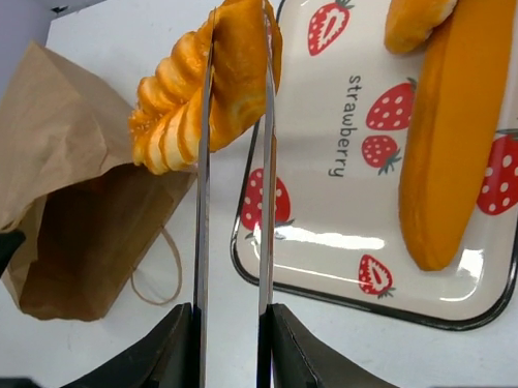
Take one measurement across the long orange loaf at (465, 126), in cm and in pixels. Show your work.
True size ≈ 6.5 cm
Edges: (412, 116), (495, 132)
Apparent size = √((495 − 412)² + (132 − 116)²) = 85 px
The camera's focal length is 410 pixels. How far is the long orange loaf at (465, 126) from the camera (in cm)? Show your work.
Depth = focal length × true size ÷ apparent size = 410 × 6.5 ÷ 85 = 31.4 cm
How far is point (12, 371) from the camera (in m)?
0.697
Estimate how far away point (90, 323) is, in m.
0.599
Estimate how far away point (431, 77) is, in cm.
31.7
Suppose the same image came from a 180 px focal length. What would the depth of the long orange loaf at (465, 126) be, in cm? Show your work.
Depth = focal length × true size ÷ apparent size = 180 × 6.5 ÷ 85 = 13.8 cm
